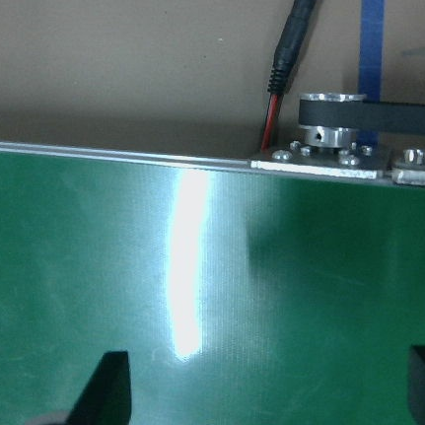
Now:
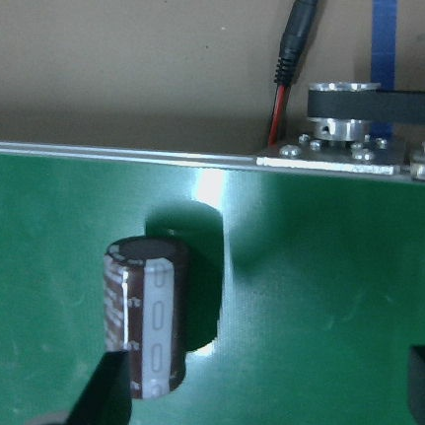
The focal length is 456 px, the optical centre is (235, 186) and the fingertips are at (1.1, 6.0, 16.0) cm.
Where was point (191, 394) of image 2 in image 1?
[183, 386]
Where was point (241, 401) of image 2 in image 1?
[232, 390]
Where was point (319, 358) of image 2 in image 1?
[306, 346]
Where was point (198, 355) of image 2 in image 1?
[191, 348]
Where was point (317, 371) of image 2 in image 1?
[303, 359]
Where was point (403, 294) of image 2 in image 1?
[383, 285]
